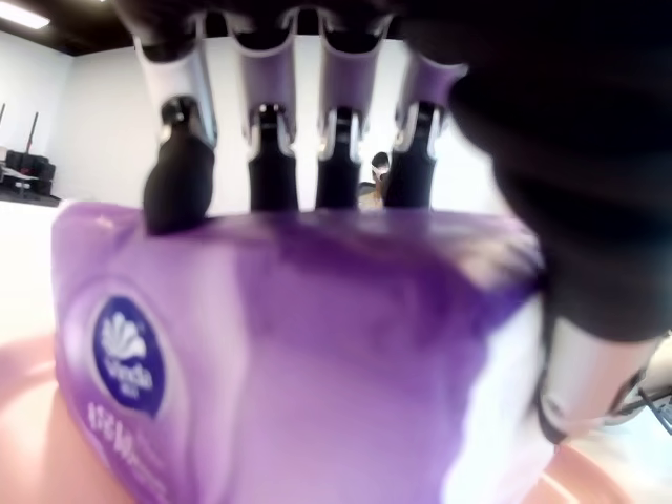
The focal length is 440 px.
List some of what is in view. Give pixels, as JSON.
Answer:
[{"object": "purple pack", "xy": [295, 348]}]

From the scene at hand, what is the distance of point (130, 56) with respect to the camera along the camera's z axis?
3.185 meters

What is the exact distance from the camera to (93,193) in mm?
3283

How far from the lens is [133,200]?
10.398 feet
